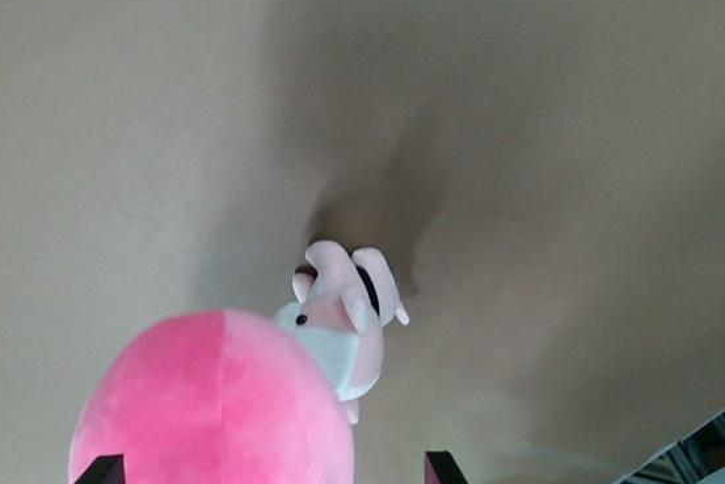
Suppose the toy seen at [215, 458] and the pale pink-and-white puppy plush seen at [345, 315] were aligned directly in front of the lens, one behind the other. Which would be hidden, the toy seen at [215, 458] or the pale pink-and-white puppy plush seen at [345, 315]?
=> the pale pink-and-white puppy plush
If I put my fingers on the right side of the pale pink-and-white puppy plush seen at [345, 315], from the camera's view, are they between the pale pink-and-white puppy plush seen at [345, 315] and the toy seen at [215, 458]?
=> no
Scanning the image like a line of English text, which would you come to first, the toy seen at [215, 458] or the pale pink-and-white puppy plush seen at [345, 315]?
=> the toy
